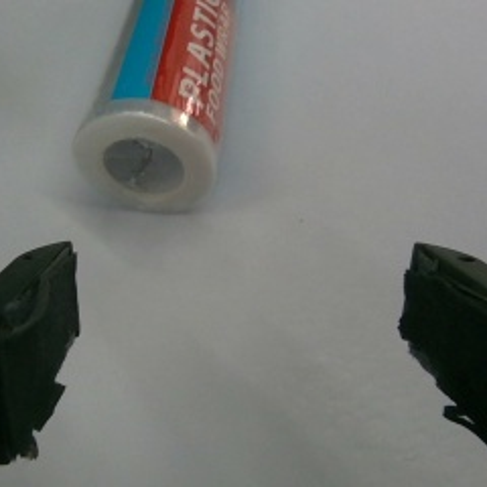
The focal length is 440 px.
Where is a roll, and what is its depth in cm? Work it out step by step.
Position in the image: (147, 141)
Opposite edges: (103, 93), (223, 110)
Apparent size = √((223 − 103)² + (110 − 93)²) = 121 px
Real size ≈ 5.1 cm
Depth = focal length × real size ÷ apparent size = 440 × 5.1 ÷ 121 = 18.5 cm
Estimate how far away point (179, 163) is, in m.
0.190
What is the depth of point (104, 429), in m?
0.160
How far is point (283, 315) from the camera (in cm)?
18.2
